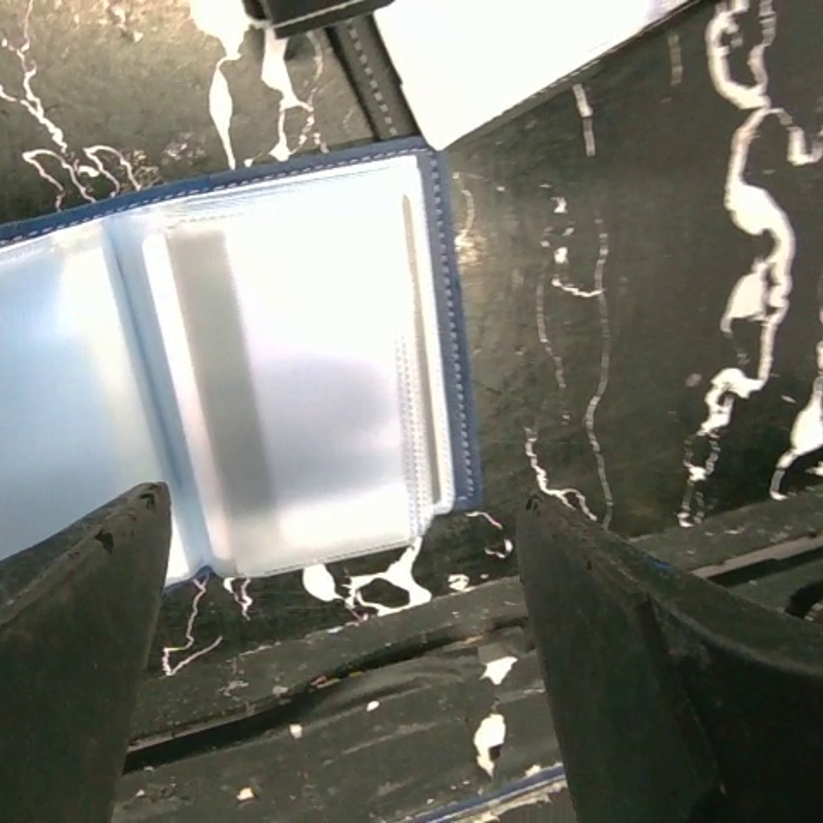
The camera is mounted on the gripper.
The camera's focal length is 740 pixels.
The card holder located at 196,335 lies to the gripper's left.
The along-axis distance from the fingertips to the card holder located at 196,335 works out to 4.2 centimetres.
